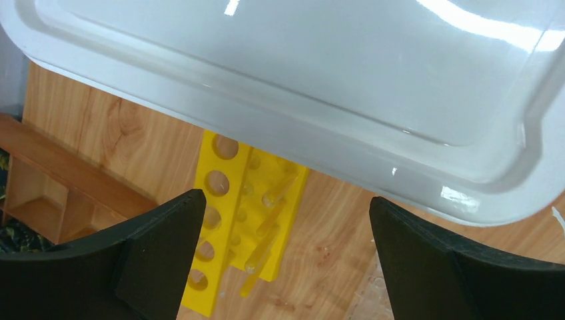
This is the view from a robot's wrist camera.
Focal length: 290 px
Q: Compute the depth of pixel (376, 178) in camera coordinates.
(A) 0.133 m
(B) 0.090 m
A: (A)
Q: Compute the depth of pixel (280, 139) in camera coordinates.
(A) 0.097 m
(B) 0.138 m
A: (B)
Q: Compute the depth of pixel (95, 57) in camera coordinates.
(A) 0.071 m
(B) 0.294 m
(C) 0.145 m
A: (C)
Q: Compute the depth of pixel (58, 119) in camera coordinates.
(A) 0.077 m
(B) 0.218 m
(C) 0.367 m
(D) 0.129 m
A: (C)
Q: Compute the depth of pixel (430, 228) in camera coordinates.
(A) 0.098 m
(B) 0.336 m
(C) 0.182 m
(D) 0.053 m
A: (A)
